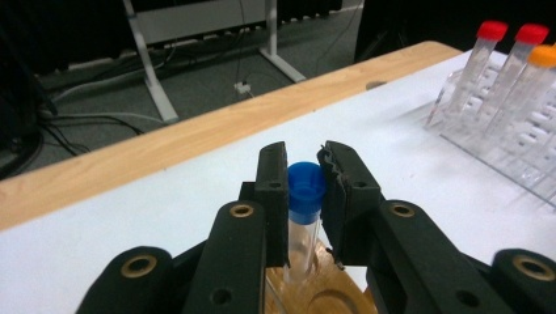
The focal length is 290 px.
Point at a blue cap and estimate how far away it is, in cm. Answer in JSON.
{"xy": [306, 178], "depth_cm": 9.0}
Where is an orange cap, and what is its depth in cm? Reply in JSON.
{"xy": [540, 60], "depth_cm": 24.1}
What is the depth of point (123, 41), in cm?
180.3
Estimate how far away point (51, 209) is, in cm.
28.6
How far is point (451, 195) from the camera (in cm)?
28.1
